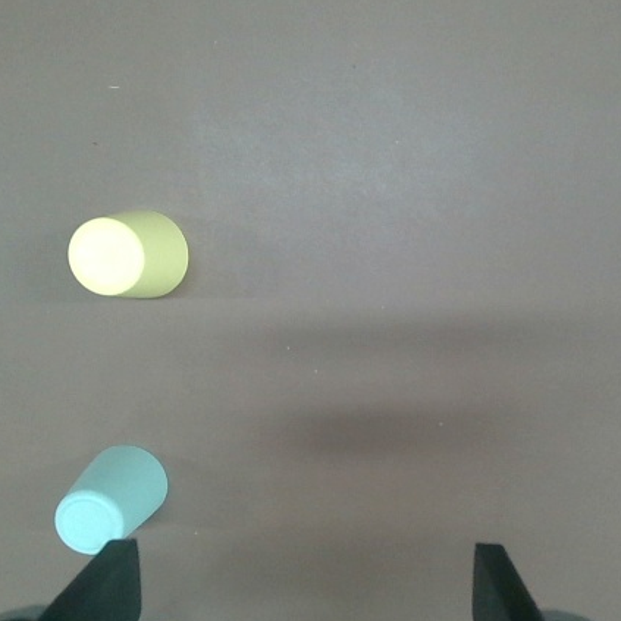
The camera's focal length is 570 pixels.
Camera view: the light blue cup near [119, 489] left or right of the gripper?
That's left.
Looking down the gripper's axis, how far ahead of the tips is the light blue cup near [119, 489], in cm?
Looks like 29.7 centimeters.
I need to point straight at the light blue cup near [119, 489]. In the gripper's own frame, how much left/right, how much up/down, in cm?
Go 17.7 centimeters left and 9.2 centimeters down.
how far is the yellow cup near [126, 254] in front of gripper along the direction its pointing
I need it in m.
Around 0.262 meters forward.
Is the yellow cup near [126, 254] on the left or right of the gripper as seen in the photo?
I'm going with left.
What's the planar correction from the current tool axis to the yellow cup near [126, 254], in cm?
You'd move 14.9 centimeters left and 9.9 centimeters up.
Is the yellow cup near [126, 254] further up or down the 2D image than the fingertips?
The yellow cup near [126, 254] is further up in the 2D image.
